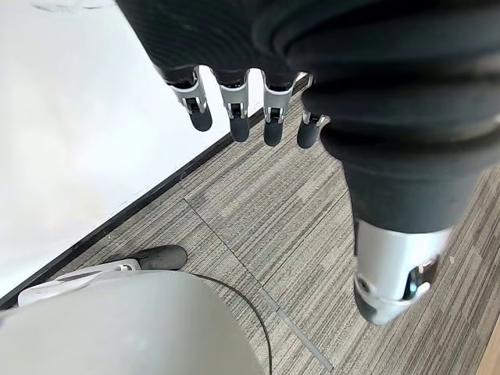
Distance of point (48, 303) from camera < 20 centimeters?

yes

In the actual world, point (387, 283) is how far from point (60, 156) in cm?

40.9

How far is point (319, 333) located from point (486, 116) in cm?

72.4

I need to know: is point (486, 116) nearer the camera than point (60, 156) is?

yes

